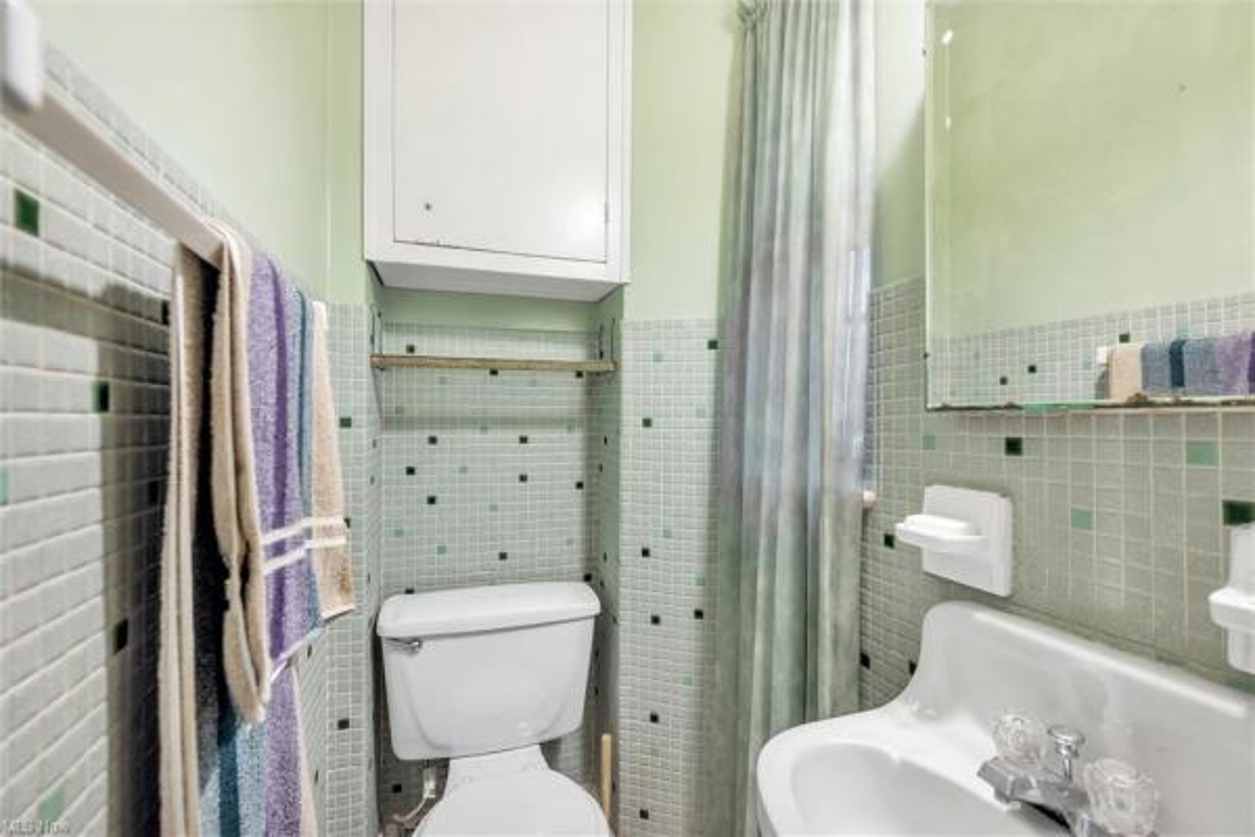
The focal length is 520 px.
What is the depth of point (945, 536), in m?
0.76
